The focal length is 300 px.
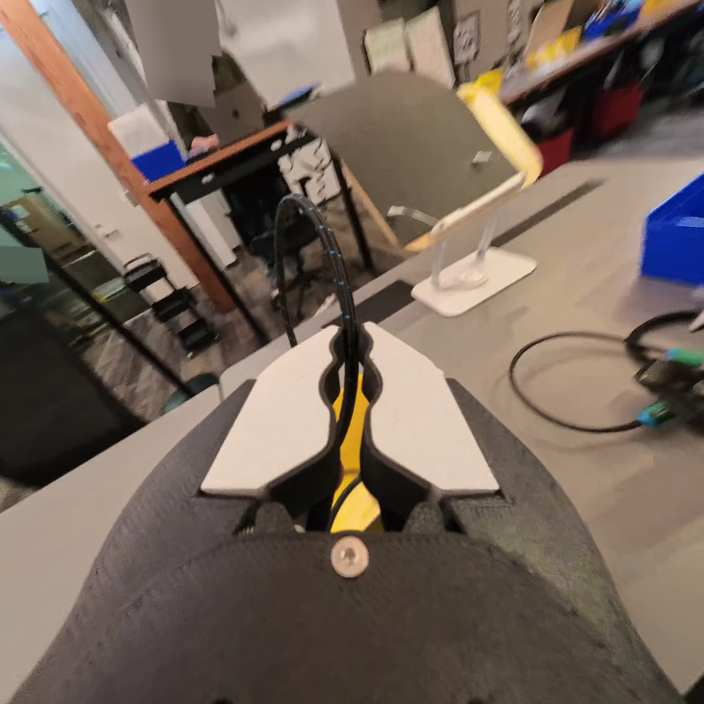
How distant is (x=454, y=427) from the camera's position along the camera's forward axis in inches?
3.02

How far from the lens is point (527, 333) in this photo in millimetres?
501

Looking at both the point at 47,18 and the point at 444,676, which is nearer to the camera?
the point at 444,676

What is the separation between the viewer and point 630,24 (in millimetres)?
2172

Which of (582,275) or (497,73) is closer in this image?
(582,275)

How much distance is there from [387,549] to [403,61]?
1.96 meters

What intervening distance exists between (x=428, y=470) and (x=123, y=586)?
0.06 meters

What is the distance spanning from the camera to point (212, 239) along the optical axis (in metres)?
3.65

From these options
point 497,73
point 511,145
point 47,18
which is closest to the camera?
point 511,145

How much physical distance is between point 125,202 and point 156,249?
516 mm

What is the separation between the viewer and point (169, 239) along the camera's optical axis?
233.0 centimetres

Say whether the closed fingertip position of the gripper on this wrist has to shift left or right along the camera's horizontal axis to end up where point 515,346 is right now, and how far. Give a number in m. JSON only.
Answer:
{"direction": "right", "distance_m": 0.271}

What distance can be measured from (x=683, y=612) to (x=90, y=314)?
514.4 centimetres

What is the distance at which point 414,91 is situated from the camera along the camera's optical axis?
59.2cm

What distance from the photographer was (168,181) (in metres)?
1.33

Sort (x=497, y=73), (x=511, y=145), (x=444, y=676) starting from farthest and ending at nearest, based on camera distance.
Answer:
(x=497, y=73) > (x=511, y=145) > (x=444, y=676)

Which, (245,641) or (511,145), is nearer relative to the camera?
(245,641)

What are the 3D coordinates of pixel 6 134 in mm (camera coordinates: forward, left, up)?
(2597, 3042, 1913)

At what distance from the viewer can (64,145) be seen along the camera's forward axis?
2.78 m

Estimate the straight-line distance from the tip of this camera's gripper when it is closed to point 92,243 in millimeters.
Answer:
4295

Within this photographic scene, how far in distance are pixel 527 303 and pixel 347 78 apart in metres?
5.07

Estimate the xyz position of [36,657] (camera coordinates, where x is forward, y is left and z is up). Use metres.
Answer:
(0.397, 0.424, -0.411)

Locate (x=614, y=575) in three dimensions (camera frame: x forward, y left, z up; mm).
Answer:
(266, -237, -201)

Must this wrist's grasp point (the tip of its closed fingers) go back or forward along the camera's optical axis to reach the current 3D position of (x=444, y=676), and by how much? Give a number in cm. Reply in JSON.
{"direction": "back", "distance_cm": 10.5}

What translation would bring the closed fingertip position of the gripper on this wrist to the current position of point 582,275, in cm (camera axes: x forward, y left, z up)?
(41.1, -43.1, 13.3)

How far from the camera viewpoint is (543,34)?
2.05 metres

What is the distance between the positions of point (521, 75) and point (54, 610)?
3.62 metres
